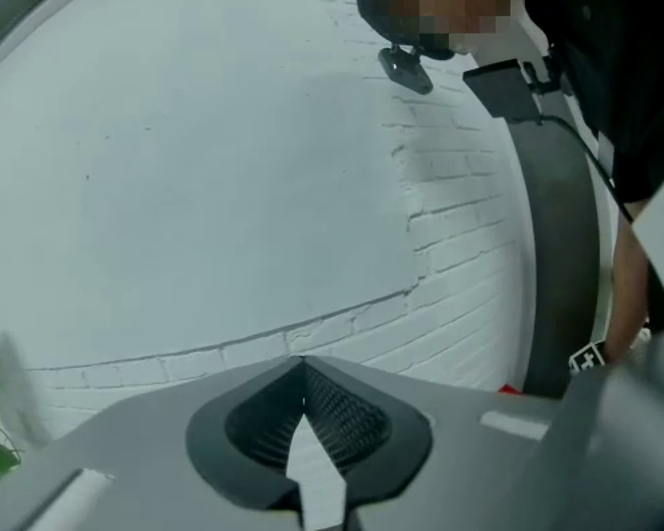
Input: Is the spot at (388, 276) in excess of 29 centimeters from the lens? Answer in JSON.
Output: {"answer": true}
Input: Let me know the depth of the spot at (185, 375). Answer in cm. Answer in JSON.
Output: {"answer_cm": 28.5}
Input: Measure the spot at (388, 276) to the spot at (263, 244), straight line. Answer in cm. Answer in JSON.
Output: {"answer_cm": 23.0}
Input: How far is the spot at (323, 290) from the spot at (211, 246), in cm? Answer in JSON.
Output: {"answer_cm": 19.8}
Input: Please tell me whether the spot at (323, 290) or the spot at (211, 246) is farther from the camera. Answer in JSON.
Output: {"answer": "spot at (323, 290)"}
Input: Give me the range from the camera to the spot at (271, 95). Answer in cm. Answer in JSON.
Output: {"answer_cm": 28.4}
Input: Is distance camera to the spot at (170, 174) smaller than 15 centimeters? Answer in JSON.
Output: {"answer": false}
